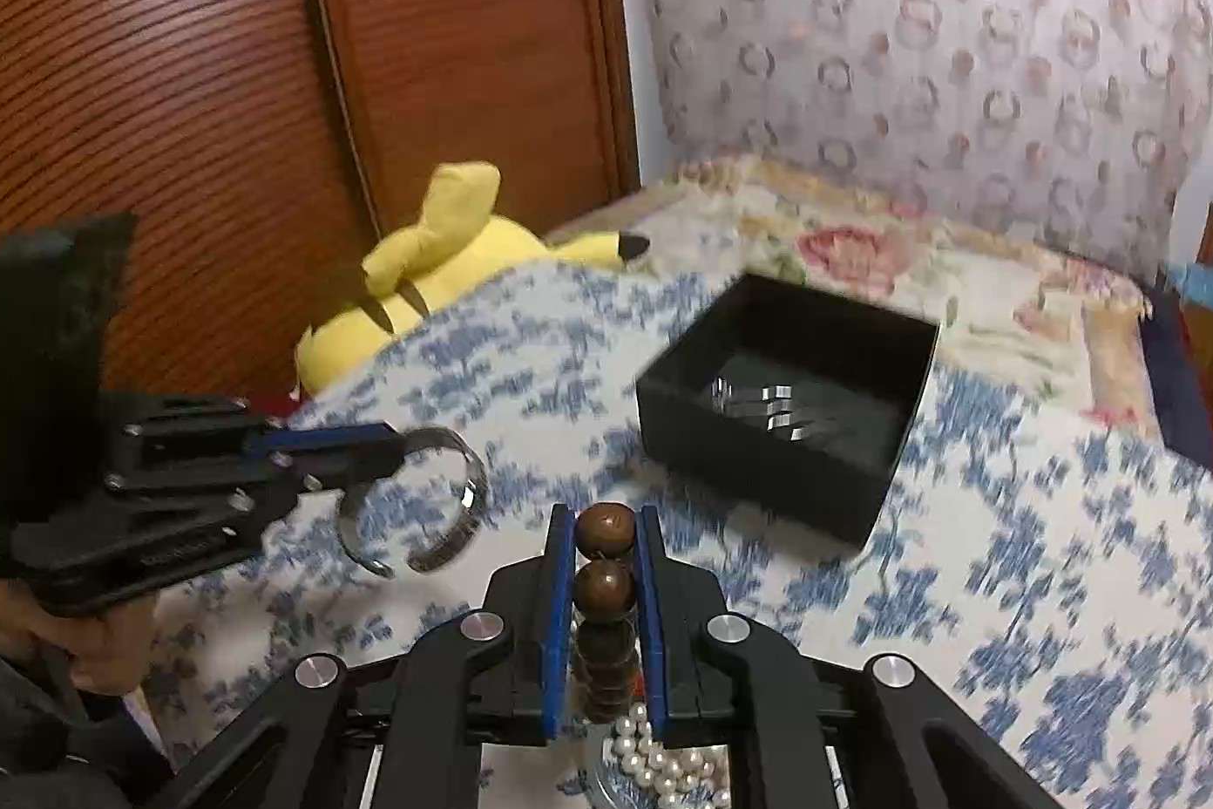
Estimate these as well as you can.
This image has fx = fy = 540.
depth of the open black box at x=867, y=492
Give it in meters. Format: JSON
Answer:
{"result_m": 0.201}
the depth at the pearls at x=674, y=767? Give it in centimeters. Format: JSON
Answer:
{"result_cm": 15.7}
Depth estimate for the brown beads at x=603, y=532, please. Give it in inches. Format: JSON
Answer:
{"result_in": 4.5}
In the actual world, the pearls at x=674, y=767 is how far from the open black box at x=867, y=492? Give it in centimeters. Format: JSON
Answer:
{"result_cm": 13.3}
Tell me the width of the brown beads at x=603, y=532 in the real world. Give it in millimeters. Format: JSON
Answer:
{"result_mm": 13}
